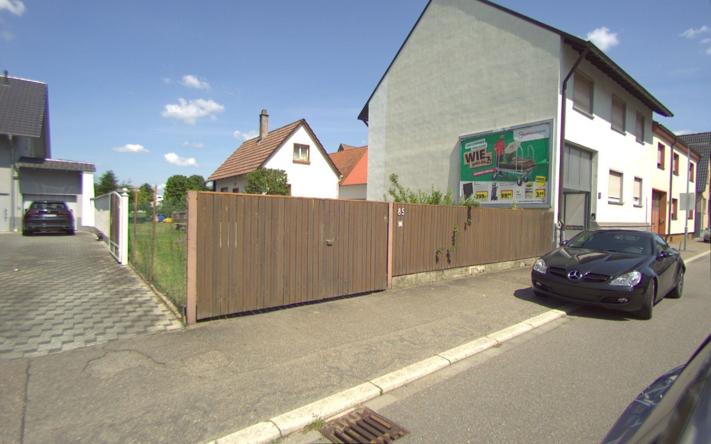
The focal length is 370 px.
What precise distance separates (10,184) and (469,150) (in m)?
24.4

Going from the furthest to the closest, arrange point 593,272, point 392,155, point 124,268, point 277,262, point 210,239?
point 392,155
point 124,268
point 593,272
point 277,262
point 210,239

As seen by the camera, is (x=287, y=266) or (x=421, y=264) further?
(x=421, y=264)

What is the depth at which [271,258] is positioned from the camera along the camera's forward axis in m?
5.33

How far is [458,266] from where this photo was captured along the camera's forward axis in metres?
8.41

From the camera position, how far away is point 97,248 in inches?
477

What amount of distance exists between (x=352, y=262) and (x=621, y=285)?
4135 millimetres

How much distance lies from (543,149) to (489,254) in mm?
5292

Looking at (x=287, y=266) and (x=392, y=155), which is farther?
(x=392, y=155)

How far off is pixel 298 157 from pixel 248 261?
645 inches

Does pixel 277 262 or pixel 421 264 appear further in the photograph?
pixel 421 264

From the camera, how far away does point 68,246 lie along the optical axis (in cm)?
1232

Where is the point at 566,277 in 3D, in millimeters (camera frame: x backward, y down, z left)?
(-6041, 944, -3535)

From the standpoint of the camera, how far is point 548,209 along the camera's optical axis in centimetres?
1227

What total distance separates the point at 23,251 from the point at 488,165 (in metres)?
15.6

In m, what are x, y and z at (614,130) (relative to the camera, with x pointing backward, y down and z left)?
(-15.54, -3.57, -11.14)

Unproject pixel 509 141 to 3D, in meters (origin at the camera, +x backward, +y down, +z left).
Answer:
(-13.40, -2.69, -5.78)

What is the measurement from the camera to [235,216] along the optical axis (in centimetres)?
500

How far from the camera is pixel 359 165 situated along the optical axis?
3191cm

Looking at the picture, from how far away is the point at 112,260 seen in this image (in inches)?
375

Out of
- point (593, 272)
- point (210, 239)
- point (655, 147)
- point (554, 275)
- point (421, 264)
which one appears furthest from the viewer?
point (655, 147)

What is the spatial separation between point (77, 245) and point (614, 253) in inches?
613

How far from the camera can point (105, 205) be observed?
49.3 metres
